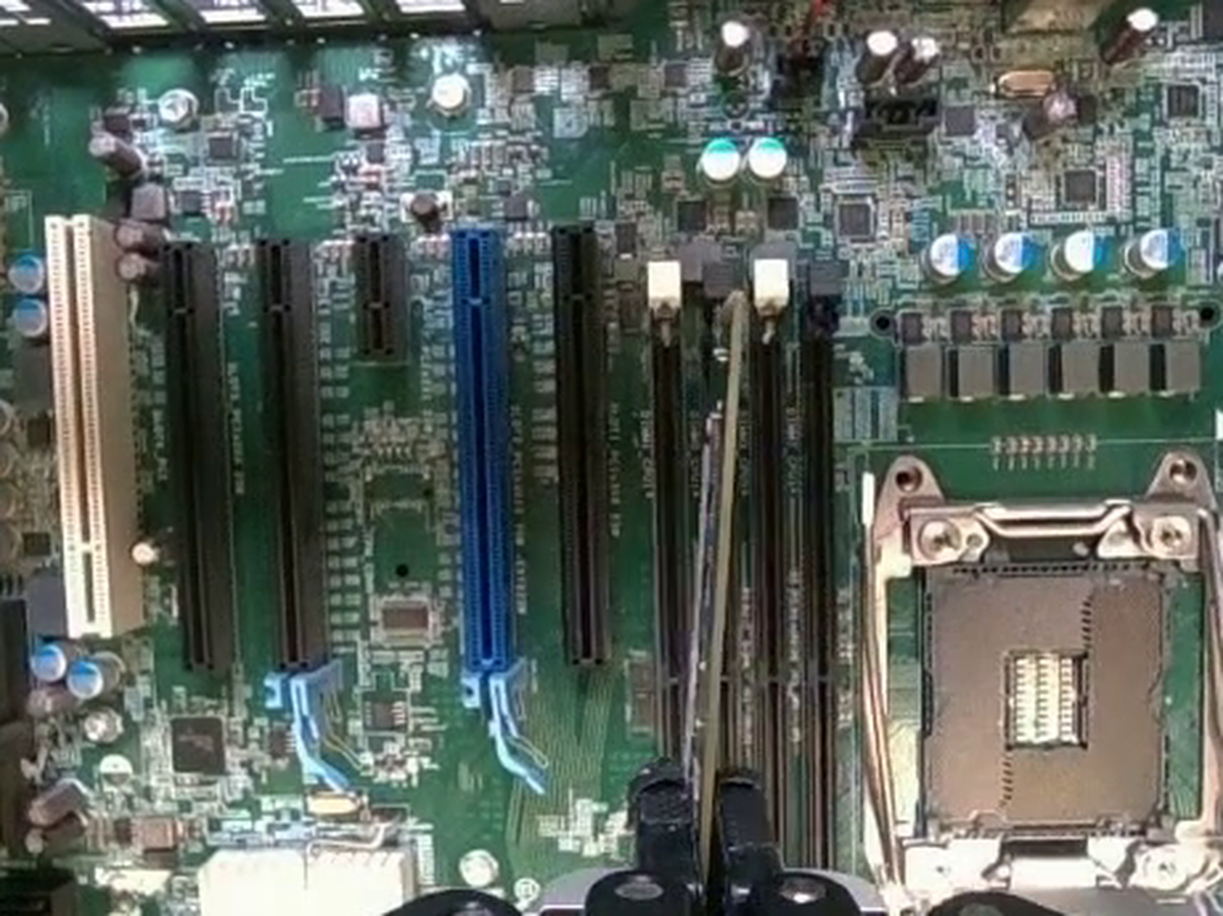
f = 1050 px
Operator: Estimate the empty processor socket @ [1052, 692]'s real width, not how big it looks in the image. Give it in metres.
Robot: 0.05 m
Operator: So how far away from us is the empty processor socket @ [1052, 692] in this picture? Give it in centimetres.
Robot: 22 cm
